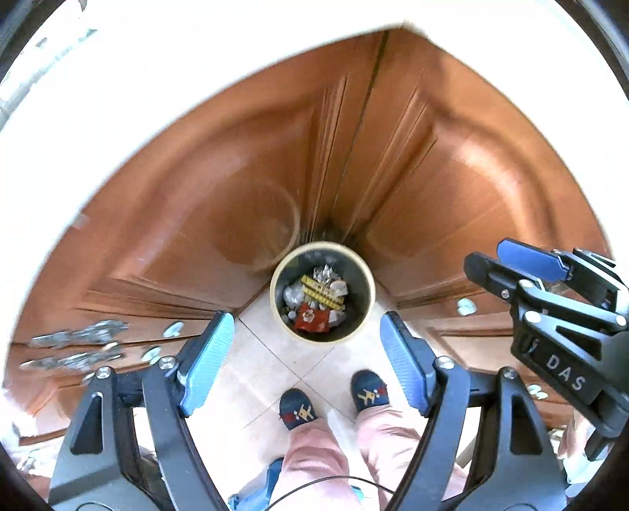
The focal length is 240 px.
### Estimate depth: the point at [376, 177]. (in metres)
It's roughly 0.366 m from the lens.

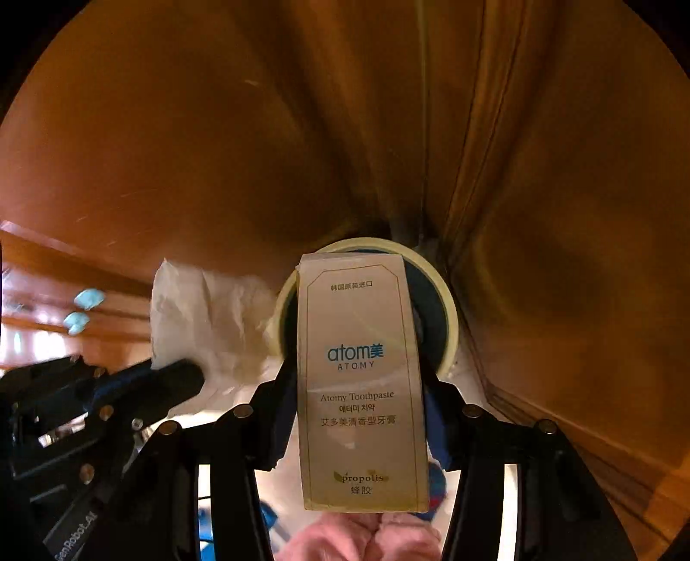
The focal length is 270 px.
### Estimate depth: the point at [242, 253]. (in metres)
It's roughly 0.315 m from the lens.

